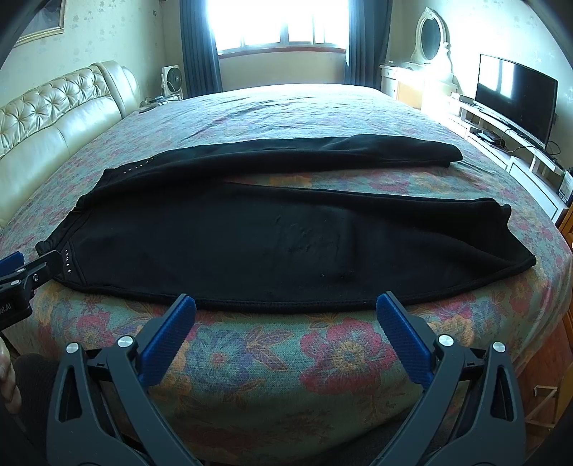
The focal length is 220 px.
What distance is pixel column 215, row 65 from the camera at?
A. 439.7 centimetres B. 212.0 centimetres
B
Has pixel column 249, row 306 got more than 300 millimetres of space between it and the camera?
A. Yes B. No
B
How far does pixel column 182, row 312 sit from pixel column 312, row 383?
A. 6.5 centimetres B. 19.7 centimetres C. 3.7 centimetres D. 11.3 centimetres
D
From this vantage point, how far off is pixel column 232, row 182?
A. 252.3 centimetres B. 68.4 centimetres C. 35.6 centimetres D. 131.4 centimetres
C
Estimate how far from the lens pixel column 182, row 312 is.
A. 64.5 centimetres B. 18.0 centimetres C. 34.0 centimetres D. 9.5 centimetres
D
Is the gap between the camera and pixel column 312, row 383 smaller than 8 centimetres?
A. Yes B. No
B
